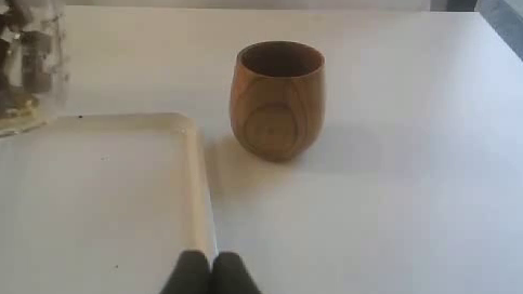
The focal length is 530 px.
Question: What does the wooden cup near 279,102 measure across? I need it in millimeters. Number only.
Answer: 77

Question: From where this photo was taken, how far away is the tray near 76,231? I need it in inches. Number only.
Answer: 15.0

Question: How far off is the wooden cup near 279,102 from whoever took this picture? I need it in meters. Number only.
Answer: 0.413

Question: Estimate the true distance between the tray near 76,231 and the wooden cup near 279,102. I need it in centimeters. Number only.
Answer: 18.1

